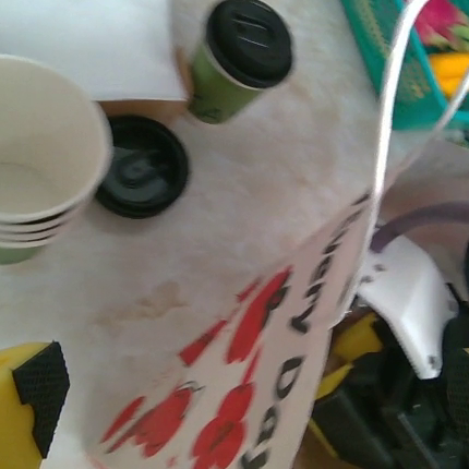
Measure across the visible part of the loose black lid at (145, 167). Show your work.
True size ≈ 9.2 cm
Edges: (136, 218), (154, 120)
Size in the image = √((154 - 136)² + (218 - 120)²) = 100 px
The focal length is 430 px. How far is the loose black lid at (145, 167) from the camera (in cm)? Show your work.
Distance = focal length · true size / size in the image = 430 · 9.2 / 100 = 39.6 cm
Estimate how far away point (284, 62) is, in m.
0.373
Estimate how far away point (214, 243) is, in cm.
41.8
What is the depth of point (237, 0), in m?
0.367
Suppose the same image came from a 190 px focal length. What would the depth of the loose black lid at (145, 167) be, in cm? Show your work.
Distance = focal length · true size / size in the image = 190 · 9.2 / 100 = 17.5 cm
